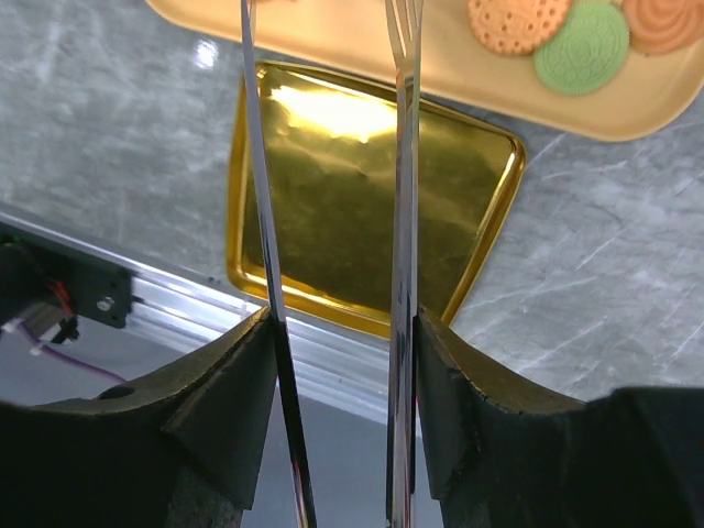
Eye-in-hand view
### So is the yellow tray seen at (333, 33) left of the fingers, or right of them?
Left.

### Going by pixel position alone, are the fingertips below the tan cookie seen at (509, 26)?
Yes.

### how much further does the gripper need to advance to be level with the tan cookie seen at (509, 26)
~14.2 cm.

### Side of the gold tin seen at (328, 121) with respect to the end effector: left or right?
Left.

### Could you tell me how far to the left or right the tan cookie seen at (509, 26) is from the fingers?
Right 7.7 cm.

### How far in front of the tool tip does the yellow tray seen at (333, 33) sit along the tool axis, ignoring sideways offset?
~16.9 cm.

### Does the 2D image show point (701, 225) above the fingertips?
Yes.

